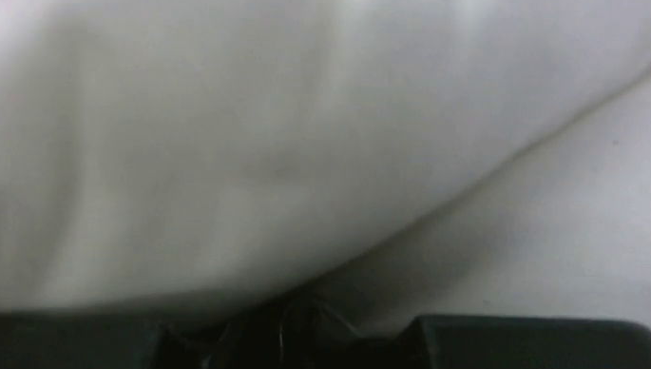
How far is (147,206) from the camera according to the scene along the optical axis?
7.5 centimetres

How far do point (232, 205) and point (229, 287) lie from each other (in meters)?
0.016

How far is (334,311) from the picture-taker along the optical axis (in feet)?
0.285

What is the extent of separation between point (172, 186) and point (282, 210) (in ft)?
0.072

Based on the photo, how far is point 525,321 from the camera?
35mm

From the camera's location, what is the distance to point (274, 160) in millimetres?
84

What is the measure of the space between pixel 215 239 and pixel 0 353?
0.049 m

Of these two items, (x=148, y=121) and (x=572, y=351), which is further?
(x=148, y=121)

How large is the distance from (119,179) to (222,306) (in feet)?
0.103

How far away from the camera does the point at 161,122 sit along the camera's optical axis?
0.078 meters

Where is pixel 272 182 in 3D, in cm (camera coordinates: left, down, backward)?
(1.1, 0.0, -8.4)

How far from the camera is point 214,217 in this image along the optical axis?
79 millimetres

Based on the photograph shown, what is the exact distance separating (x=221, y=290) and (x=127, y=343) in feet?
0.162

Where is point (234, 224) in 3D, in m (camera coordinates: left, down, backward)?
(0.018, 0.008, -0.080)

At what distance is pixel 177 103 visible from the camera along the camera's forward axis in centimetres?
7.9

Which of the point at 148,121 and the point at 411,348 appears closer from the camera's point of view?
the point at 411,348

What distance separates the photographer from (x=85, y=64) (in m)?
0.077

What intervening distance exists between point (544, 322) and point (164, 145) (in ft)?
0.223

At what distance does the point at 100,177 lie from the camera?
7.4 cm

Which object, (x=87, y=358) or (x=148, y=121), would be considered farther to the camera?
(x=148, y=121)

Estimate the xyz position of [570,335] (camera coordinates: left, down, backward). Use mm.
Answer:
(-20, 12, -33)
